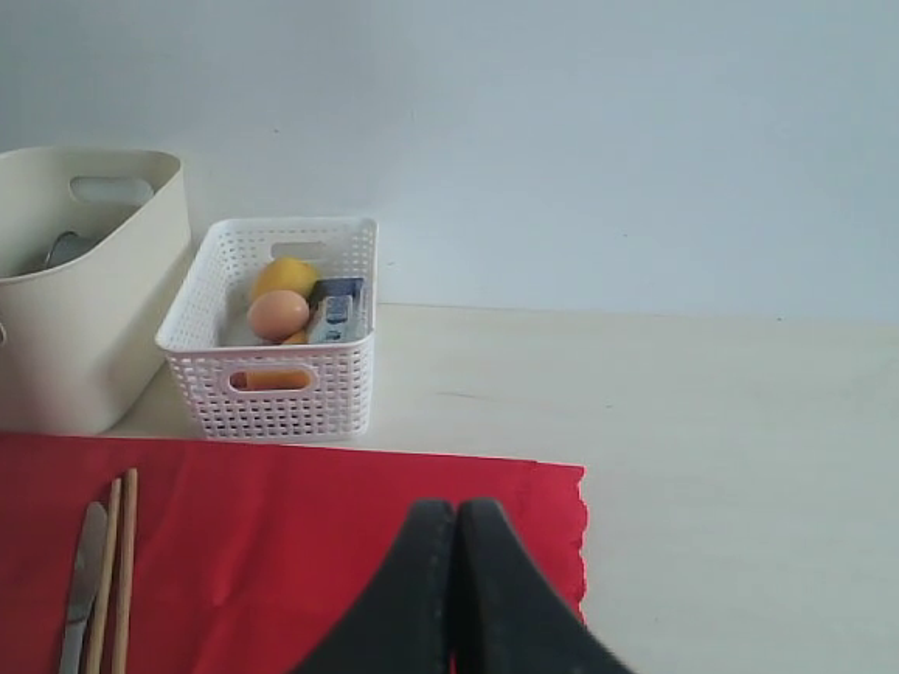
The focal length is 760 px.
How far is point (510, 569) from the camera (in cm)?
9.3
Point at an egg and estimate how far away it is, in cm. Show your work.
Location: (278, 314)
Edges: (251, 330), (305, 298)
Span in the image = √((305 − 251)² + (330 − 298)²) = 63 px
True span ≈ 5.1 cm
Depth = focal length × true span / span in the image = 760 × 5.1 / 63 = 61.5 cm
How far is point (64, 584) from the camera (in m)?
0.451
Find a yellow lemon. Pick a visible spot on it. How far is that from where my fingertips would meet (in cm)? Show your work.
Where the fingertips would meet: pixel (459, 557), depth ≈ 12.0 cm
Yellow lemon: pixel (286, 272), depth ≈ 66.5 cm
Forward = object depth − fingertip depth = 66.5 − 12.0 = 54.5 cm
Right of the fingertips ≈ -14.3 cm
Down from the fingertips ≈ -9.5 cm
Total distance = √(forward² + right² + down²) = √(54.5² + (-14.3)² + (-9.5)²) = 57.1 cm
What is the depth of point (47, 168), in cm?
69.0
